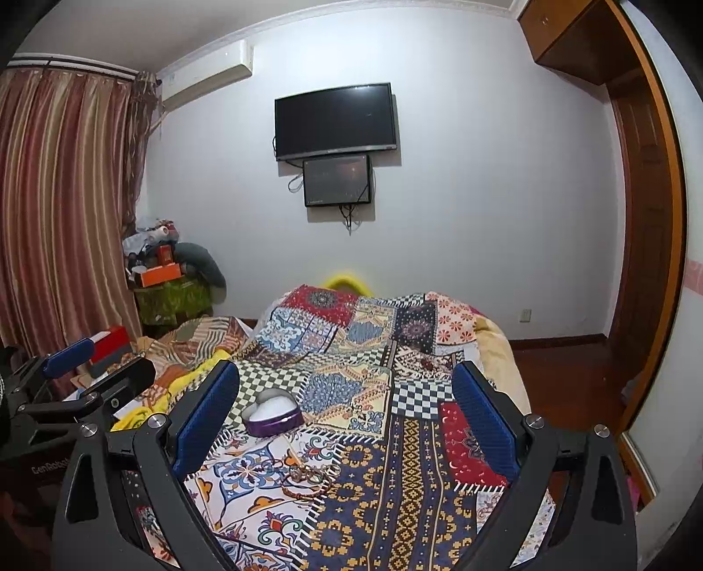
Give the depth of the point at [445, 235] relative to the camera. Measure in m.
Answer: 1.494 m
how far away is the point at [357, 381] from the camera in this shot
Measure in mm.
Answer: 525 mm
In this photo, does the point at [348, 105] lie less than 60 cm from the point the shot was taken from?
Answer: No
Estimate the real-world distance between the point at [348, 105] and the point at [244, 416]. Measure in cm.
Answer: 159.6 cm
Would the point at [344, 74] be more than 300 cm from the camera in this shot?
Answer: No
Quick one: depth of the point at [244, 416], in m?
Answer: 0.396 m
